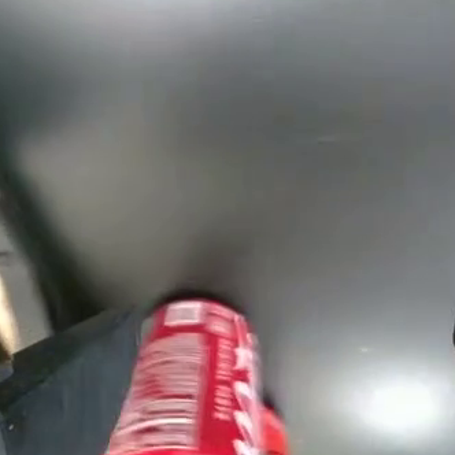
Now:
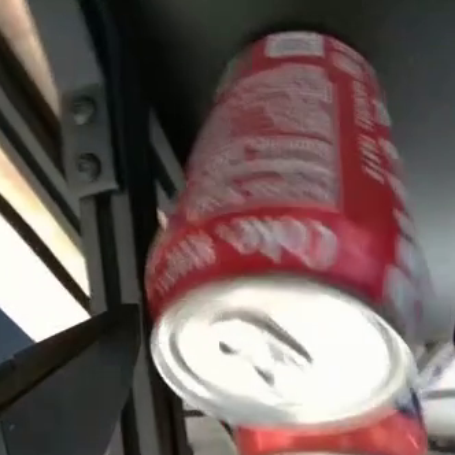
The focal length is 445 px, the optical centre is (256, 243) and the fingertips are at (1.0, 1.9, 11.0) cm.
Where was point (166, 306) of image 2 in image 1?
out of view
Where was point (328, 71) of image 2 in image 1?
[202, 336]
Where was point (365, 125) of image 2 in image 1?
[223, 377]
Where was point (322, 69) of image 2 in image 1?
[199, 334]
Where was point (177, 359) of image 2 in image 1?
out of view
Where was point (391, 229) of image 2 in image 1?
out of view
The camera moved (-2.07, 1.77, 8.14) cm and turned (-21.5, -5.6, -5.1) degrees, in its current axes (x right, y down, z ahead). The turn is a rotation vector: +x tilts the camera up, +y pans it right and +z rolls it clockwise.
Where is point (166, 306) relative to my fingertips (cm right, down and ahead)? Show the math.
In image 1: out of view, so can't triangulate
Estimated depth ~ 9.3 cm
Right of the camera = (x - centre x) * depth / focal length = (166 - 256) * 9.3 / 445 = -1.9 cm
Down from the camera = (y - centre y) * depth / focal length = (306 - 243) * 9.3 / 445 = 1.3 cm
Offset = (right, down, depth) - fingertips = (-1.9, 1.3, 9.3) - (1.0, 1.9, 11.0) = (-2.9, -0.6, -1.7) cm
Between the fingers? maybe
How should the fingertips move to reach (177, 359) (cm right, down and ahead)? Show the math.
In image 1: out of view, so can't triangulate
Estimated depth ~ 10.1 cm
Right of the camera = (x - centre x) * depth / focal length = (177 - 256) * 10.1 / 445 = -1.8 cm
Down from the camera = (y - centre y) * depth / focal length = (359 - 243) * 10.1 / 445 = 2.6 cm
Offset = (right, down, depth) - fingertips = (-1.8, 2.6, 10.1) - (1.0, 1.9, 11.0) = (-2.8, 0.7, -0.9) cm
Between the fingers? maybe
